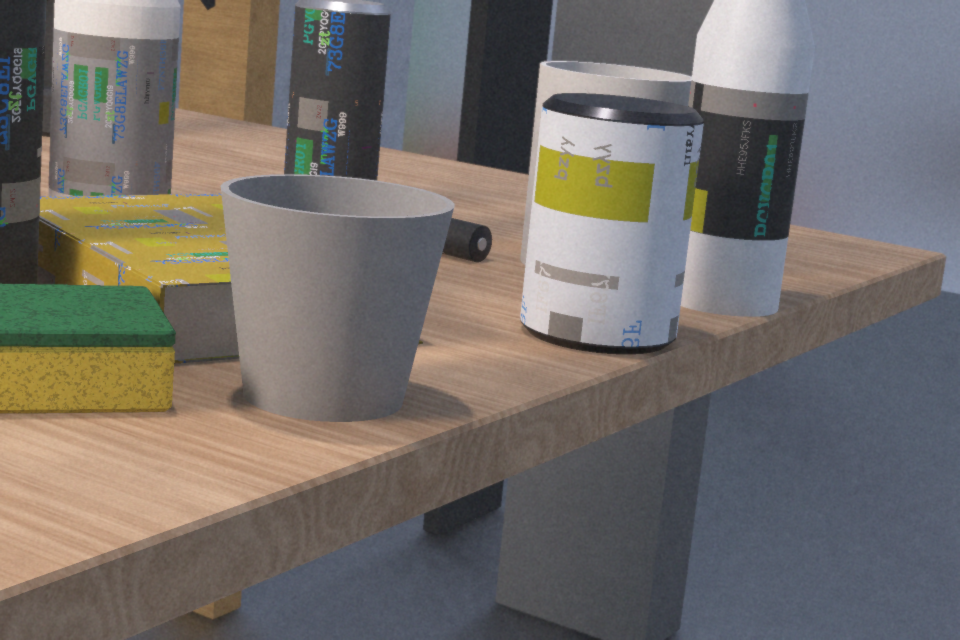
Which is more close to camera, the cup at [330, 290] or the can at [610, 222]?
=> The cup
How far back from the lens is point [590, 351]?
=> 75.2 cm
Compute the norm of the vector from the cup at [330, 290] to the can at [610, 222].
=> 18.2 cm
Where along the depth axis is point [760, 465], counting from the camera?
=> 330.5 cm
Which sits further from the lens, point [78, 268] or point [511, 272]?
=> Point [511, 272]
Is point [308, 154] in front of point [176, 277], as seen from the camera? (yes/no)
=> No
Estimate the true distance between point [78, 268] and point [176, 277].
=> 7.6 cm
What is the depth value of point [456, 255]?
=> 92.5 cm
